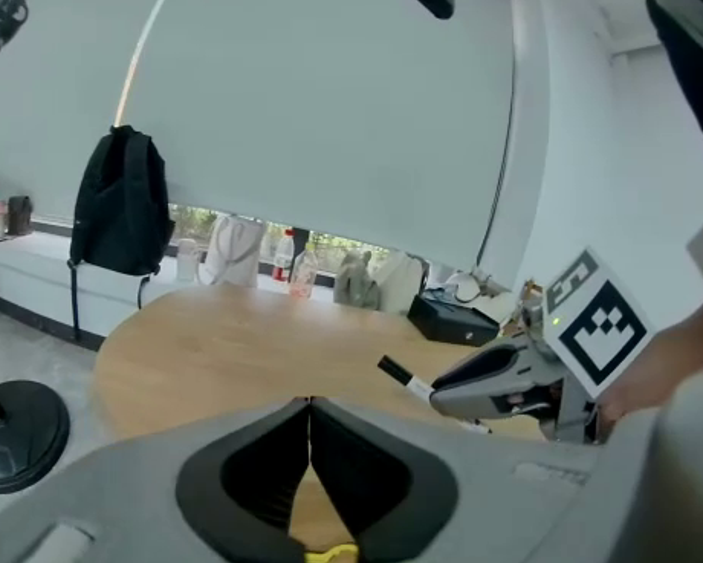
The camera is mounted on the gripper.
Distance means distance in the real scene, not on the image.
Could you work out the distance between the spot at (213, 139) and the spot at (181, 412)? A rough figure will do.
It's about 90 cm.
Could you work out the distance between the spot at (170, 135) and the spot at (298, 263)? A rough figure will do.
It's about 72 cm.
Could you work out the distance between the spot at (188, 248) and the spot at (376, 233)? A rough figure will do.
It's about 74 cm.
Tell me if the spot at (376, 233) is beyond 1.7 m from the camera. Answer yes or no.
No.
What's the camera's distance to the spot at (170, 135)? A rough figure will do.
Approximately 63 cm.
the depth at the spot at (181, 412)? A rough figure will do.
Roughly 19 cm.
